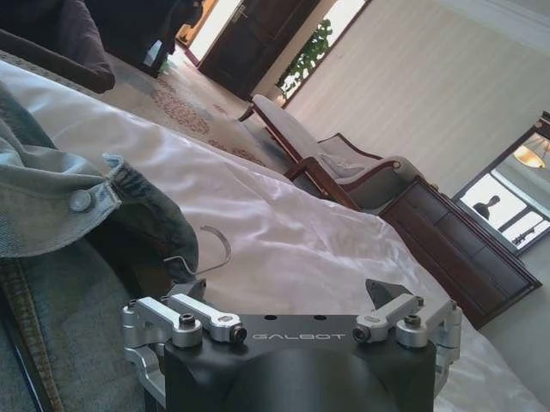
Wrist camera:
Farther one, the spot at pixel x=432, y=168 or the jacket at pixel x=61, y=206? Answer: Looks like the spot at pixel x=432, y=168.
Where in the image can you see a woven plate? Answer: The camera can't see the woven plate from here.
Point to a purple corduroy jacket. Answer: No purple corduroy jacket in view, so I can't say.
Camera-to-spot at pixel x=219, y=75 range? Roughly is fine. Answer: 4.5 meters, roughly.
